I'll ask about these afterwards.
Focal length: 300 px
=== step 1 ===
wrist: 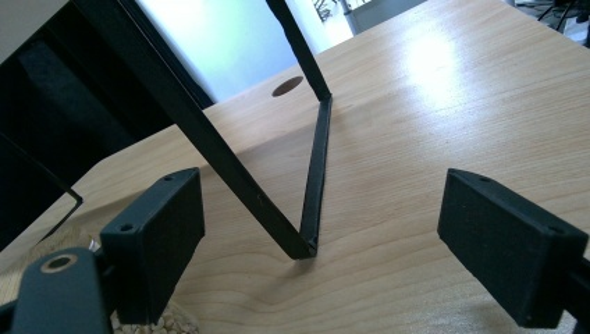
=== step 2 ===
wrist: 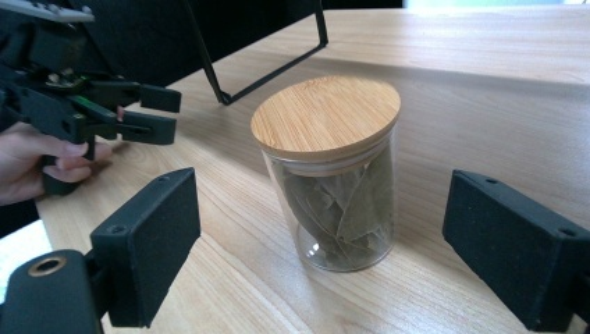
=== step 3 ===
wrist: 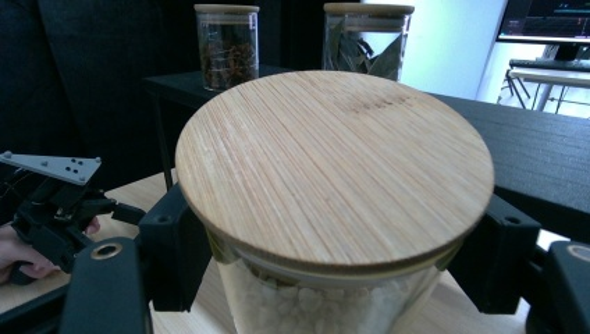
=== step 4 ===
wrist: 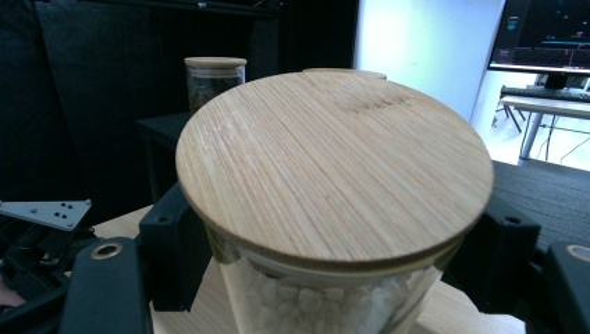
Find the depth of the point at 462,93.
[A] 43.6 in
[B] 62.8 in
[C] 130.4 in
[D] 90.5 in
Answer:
B
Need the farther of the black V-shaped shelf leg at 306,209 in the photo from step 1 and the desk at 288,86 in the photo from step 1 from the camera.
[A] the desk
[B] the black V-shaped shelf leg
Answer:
A
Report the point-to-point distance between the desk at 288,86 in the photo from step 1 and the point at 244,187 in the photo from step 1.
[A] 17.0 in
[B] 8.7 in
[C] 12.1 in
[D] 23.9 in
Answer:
C
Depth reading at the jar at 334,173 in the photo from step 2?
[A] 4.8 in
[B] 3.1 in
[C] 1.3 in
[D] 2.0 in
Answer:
A
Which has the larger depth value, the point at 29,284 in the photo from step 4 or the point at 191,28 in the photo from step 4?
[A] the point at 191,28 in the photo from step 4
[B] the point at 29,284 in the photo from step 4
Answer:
A
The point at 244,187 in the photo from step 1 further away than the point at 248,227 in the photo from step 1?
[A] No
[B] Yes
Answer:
A
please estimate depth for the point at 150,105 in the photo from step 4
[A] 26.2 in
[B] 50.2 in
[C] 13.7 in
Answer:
B
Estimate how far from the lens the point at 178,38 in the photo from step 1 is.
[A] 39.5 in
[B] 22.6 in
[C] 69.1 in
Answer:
C
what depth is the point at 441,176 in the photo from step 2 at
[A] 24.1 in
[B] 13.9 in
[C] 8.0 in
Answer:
C
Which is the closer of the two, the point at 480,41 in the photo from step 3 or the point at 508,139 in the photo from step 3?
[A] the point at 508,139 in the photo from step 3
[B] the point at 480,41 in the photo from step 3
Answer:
A
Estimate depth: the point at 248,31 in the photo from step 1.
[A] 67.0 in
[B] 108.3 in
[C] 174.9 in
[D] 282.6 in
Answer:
A
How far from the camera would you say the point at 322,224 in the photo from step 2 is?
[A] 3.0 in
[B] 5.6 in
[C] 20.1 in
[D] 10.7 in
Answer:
B
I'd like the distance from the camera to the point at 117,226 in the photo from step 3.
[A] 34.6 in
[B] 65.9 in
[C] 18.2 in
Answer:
C
